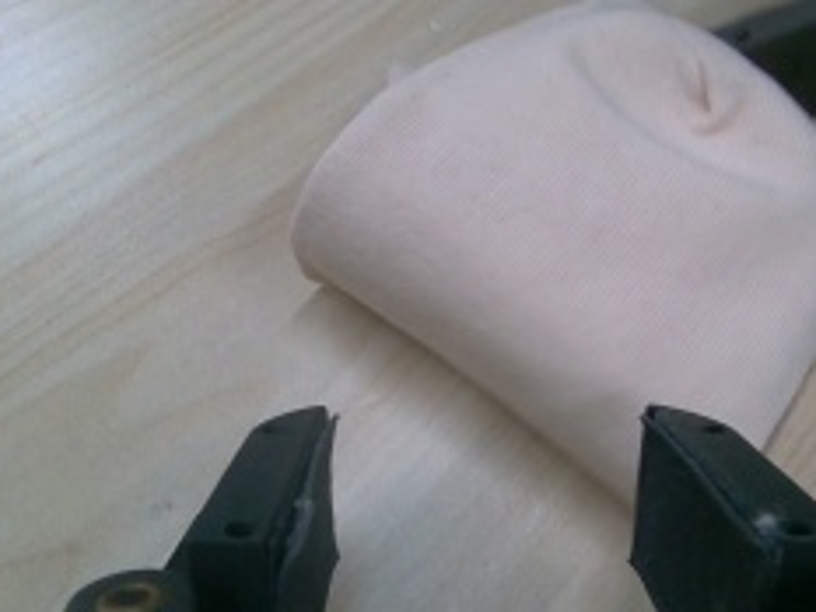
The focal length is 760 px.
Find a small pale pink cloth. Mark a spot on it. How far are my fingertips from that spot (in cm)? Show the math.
Where the fingertips would meet: at (482, 463), depth ≈ 11.2 cm
Small pale pink cloth: at (586, 208), depth ≈ 10.0 cm
Forward = object depth - fingertip depth = 10.0 - 11.2 = -1.2 cm
Right of the fingertips ≈ 1.3 cm
Down from the fingertips ≈ -3.4 cm
Distance = √(forward² + right² + down²) = √((-1.2)² + 1.3² + (-3.4)²) = 3.8 cm
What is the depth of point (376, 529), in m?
0.13
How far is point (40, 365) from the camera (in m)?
0.14
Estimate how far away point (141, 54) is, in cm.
17.3
